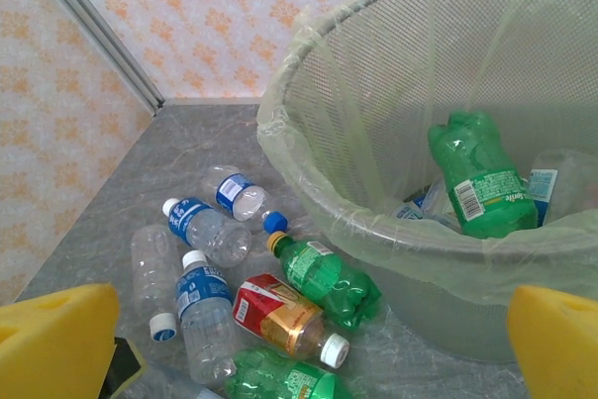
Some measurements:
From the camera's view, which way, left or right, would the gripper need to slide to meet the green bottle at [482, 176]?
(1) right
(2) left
(1)

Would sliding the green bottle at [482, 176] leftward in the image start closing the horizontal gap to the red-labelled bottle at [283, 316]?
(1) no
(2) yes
(2)

